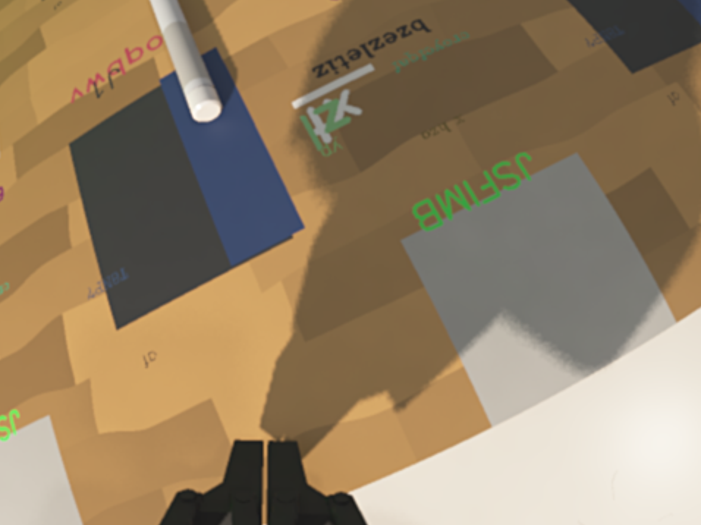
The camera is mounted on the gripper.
Using depth, how far is the point at <656, 54> from the point at <279, 186>? Round it. Don't use digits.
=> seventeen centimetres
Is the marker @ <184, 52> less than 9 centimetres out from the lens?
=> no
So how far is the marker @ <184, 52> from the point at <607, 38>? Round it. Don't use digits.
=> eighteen centimetres
Give the depth of the point at <656, 54> relative to the camera. Round it. Don't use digits.
=> nineteen centimetres
